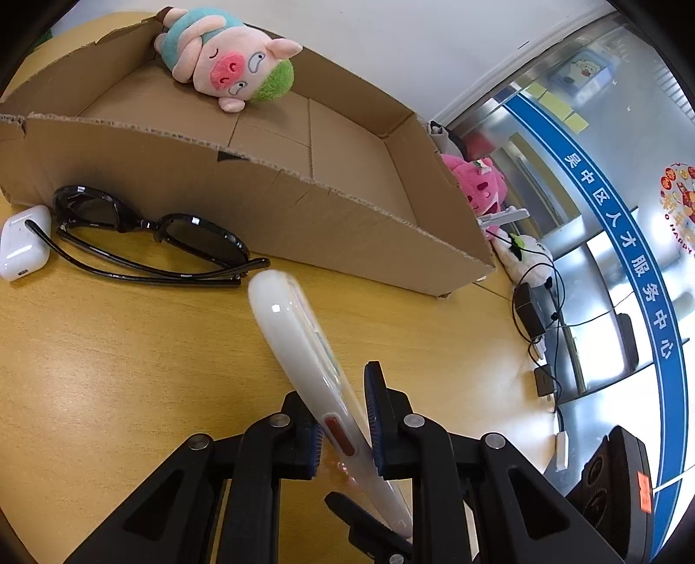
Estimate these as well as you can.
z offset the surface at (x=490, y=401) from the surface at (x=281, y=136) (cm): 3.9
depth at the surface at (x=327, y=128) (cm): 31.4
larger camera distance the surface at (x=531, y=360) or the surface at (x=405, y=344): surface at (x=531, y=360)
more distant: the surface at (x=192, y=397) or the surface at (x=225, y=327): surface at (x=225, y=327)
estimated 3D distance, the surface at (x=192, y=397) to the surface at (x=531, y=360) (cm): 60.3
